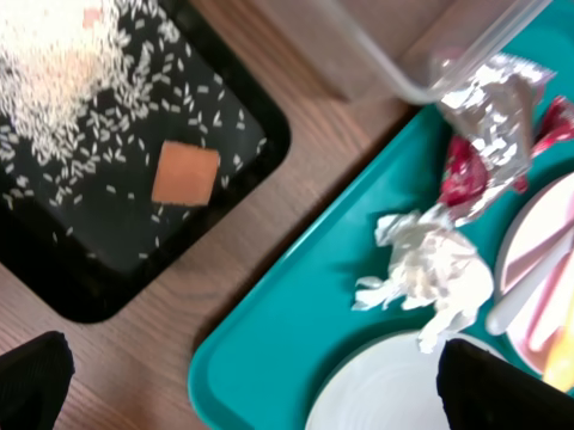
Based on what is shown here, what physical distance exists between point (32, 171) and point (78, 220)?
1.71 inches

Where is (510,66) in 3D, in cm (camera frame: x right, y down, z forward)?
(15.3, -10.3, 27.9)

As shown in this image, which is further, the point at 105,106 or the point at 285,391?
the point at 285,391

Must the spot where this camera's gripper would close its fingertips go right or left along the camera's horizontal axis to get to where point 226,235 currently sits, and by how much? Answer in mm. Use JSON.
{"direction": "left", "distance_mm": 36}

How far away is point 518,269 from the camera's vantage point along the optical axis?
320 mm

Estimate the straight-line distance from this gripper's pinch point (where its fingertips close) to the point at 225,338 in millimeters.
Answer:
207

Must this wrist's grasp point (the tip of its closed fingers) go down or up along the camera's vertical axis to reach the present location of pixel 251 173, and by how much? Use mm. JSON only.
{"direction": "up", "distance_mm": 63}

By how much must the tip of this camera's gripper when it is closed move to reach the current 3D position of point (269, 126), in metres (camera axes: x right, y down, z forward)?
(-0.004, -0.095, 0.173)

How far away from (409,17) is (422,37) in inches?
0.69

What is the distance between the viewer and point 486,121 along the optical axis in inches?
10.28

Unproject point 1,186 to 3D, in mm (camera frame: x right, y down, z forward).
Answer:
(-191, -19, 244)

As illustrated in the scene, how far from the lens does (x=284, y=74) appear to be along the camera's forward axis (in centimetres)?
27.4

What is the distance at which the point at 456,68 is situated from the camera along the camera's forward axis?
199mm

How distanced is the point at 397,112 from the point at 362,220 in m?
0.084

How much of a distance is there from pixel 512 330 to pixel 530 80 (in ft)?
0.608

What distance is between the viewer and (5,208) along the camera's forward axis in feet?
0.806

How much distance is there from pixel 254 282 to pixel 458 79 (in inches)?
7.35

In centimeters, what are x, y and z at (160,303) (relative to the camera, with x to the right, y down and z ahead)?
(-9.4, 6.6, 28.1)

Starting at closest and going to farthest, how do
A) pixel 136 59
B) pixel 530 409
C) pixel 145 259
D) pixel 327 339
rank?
pixel 530 409
pixel 136 59
pixel 145 259
pixel 327 339

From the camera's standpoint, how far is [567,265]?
0.323 m

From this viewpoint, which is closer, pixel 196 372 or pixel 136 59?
pixel 136 59

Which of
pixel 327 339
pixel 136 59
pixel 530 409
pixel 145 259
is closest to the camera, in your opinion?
pixel 530 409

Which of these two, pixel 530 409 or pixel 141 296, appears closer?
pixel 530 409

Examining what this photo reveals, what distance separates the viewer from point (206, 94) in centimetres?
26.2

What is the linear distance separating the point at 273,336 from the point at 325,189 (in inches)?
4.69

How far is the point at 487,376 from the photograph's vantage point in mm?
80

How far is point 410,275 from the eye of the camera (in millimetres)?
266
